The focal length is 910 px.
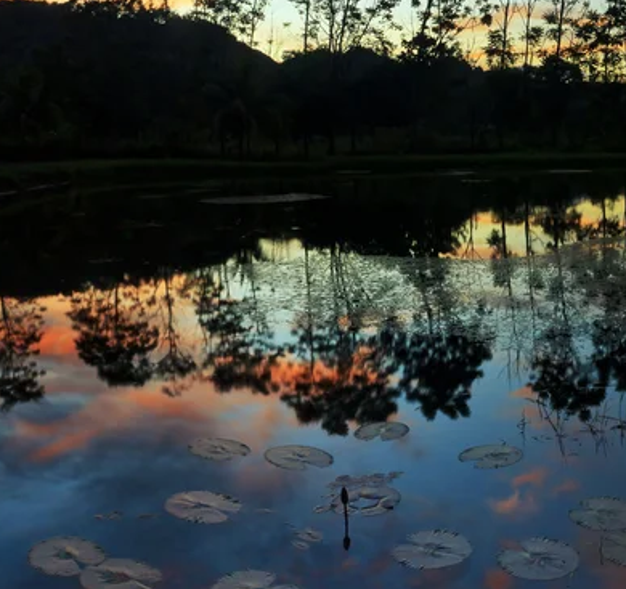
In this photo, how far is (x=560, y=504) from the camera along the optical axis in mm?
6341

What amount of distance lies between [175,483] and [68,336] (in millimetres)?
5899

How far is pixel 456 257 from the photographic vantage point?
1836 cm

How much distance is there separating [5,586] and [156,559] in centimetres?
88

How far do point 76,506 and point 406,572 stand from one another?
8.57ft

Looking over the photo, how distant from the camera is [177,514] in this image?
6.42 m

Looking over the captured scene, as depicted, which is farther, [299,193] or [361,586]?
[299,193]

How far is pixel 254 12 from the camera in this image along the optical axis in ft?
219

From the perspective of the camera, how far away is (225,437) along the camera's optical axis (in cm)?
811

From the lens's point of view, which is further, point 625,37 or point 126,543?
point 625,37

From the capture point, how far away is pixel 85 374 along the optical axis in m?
10.5

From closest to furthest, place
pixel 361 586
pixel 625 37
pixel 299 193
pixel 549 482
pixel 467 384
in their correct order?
pixel 361 586, pixel 549 482, pixel 467 384, pixel 299 193, pixel 625 37

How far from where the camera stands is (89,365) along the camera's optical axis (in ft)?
35.7

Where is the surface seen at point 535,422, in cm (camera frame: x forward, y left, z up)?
(810, -200, -116)

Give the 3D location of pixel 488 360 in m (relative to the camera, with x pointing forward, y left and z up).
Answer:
(10.35, -2.02, -0.76)

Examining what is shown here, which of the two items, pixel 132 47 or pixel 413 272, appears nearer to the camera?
pixel 413 272

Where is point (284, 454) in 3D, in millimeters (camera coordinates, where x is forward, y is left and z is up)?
(7443, 225, -1304)

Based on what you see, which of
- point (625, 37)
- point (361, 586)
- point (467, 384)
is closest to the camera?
point (361, 586)

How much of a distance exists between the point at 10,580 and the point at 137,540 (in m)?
0.82

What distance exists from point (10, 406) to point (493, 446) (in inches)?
193

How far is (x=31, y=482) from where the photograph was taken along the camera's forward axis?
7223 millimetres

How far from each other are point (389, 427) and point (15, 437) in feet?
11.0

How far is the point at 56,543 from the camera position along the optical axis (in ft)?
19.7
